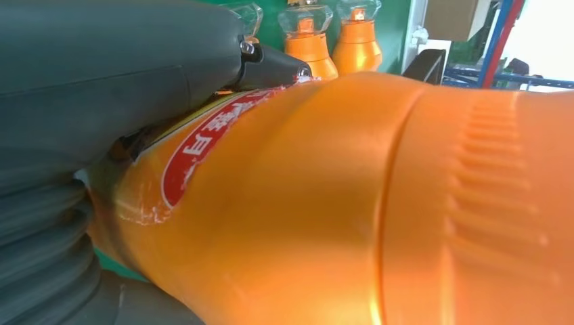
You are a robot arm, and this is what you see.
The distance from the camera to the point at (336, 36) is 0.543 meters.
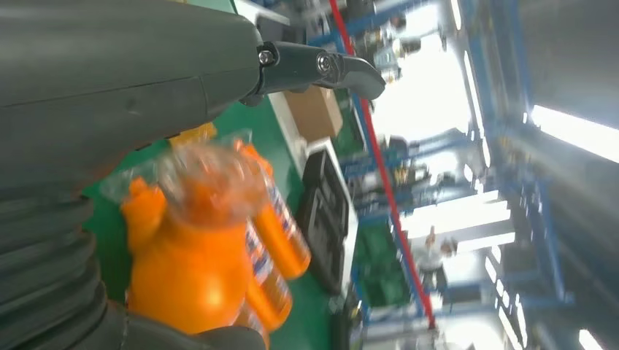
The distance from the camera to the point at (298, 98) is 1.088 meters.
